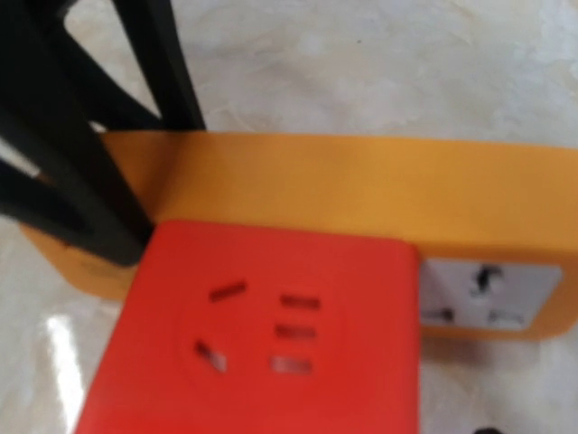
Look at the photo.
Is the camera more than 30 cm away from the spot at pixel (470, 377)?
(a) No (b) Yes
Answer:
(a) No
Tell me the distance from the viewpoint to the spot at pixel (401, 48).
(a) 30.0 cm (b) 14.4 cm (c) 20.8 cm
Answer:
(c) 20.8 cm
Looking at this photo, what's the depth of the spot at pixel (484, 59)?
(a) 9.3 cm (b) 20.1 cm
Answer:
(b) 20.1 cm
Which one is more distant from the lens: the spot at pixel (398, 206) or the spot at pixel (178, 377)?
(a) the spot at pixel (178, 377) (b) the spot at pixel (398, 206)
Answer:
(b) the spot at pixel (398, 206)
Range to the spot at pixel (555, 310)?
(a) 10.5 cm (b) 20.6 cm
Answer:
(a) 10.5 cm
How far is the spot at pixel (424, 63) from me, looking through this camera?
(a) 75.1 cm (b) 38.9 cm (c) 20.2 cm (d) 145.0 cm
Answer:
(c) 20.2 cm
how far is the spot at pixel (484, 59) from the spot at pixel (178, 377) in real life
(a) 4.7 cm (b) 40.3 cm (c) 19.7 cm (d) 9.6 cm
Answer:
(c) 19.7 cm
